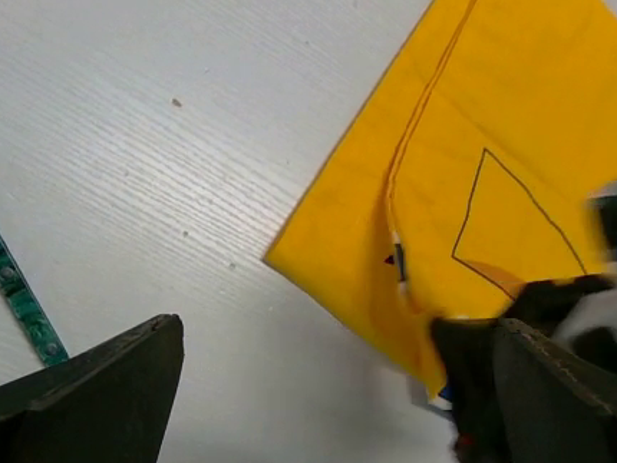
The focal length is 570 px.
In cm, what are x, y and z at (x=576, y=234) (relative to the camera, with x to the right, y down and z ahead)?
(22.9, 0.2, 46.5)

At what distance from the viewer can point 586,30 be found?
0.50 metres

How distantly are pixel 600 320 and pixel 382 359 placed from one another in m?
0.20

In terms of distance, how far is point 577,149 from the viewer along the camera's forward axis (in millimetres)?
477

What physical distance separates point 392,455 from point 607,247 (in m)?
0.24

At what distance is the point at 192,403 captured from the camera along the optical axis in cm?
33.7

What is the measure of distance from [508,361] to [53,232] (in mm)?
271

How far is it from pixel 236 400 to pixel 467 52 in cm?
31.3

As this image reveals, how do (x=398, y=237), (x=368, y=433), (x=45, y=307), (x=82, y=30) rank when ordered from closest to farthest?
(x=45, y=307), (x=82, y=30), (x=368, y=433), (x=398, y=237)

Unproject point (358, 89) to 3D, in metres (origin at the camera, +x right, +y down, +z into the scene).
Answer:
(0.036, -0.100, 0.404)

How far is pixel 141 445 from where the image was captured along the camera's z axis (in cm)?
12.4

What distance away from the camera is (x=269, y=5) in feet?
1.27

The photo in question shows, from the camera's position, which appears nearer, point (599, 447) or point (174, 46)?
point (599, 447)

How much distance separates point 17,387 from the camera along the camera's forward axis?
0.10 m

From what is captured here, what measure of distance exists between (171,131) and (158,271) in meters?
0.09

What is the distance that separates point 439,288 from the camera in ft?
1.33

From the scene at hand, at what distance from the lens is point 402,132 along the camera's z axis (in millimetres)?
411

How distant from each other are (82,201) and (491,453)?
25.6 cm

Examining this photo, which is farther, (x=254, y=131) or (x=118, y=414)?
(x=254, y=131)

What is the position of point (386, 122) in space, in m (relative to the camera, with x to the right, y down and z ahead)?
(0.057, -0.078, 0.407)

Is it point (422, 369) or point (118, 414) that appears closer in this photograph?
point (118, 414)

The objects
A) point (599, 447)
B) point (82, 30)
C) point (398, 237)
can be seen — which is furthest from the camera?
point (398, 237)

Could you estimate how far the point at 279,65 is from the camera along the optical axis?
38.5cm
